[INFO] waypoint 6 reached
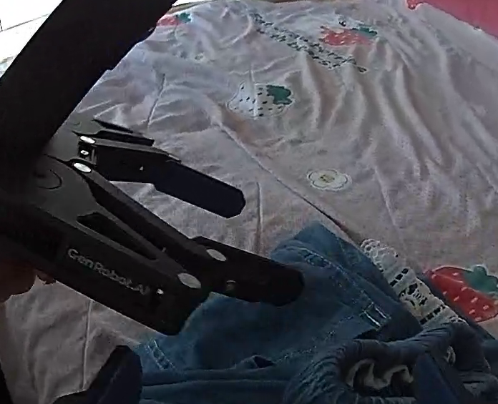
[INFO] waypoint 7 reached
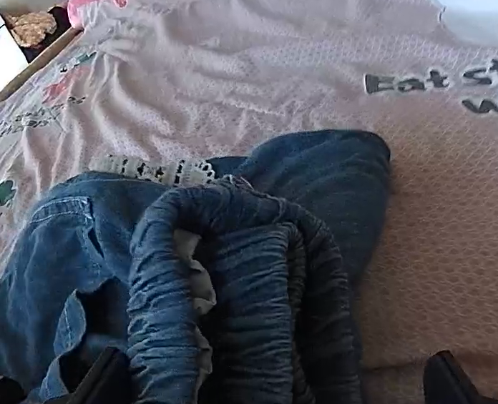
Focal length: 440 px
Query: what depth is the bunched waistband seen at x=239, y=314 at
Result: The camera is 10.5 centimetres from the bunched waistband seen at x=239, y=314.
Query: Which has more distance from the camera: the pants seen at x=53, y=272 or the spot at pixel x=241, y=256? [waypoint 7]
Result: It would be the pants seen at x=53, y=272.
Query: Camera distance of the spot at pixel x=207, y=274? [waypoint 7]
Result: The spot at pixel x=207, y=274 sits about 10.9 centimetres away.
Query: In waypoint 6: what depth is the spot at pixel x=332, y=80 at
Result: The camera is 51.7 centimetres from the spot at pixel x=332, y=80.
